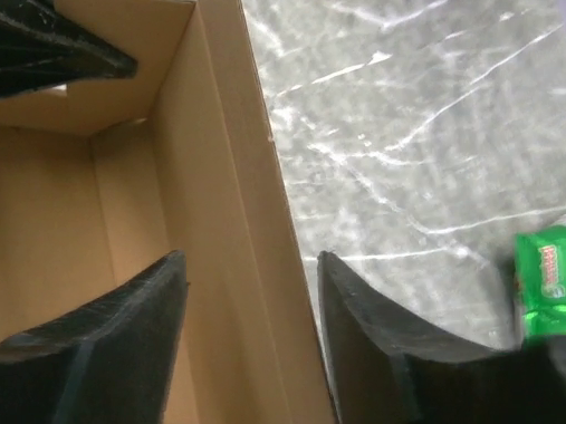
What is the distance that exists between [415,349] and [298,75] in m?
0.398

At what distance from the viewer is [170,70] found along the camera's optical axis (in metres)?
0.247

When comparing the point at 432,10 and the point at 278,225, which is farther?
the point at 432,10

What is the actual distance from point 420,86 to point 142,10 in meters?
0.365

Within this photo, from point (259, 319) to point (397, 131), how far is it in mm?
341

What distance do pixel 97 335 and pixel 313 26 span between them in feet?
1.403

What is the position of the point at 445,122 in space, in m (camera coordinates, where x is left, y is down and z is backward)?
(-0.183, -0.101, -0.497)

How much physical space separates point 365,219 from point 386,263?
52 millimetres

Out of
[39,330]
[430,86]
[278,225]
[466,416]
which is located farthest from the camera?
[430,86]

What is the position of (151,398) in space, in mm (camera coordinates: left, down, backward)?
(31, 44, -102)

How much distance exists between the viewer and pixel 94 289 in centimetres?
33.0

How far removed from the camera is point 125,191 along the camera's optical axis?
0.341m

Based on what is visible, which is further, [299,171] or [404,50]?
[404,50]

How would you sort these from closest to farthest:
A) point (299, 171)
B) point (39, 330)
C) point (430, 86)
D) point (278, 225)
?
point (39, 330) < point (278, 225) < point (299, 171) < point (430, 86)

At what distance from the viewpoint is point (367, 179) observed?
1.501ft

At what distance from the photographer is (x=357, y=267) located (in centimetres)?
44.9

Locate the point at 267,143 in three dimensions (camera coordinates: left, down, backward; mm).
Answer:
(5, -23, -150)

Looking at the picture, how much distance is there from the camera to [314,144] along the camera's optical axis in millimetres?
438

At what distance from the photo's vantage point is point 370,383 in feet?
0.239

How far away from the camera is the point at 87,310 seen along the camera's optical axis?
0.093 meters

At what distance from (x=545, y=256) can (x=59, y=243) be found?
431 millimetres

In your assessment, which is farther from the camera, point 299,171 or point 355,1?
point 355,1

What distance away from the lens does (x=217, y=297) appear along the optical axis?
242 millimetres
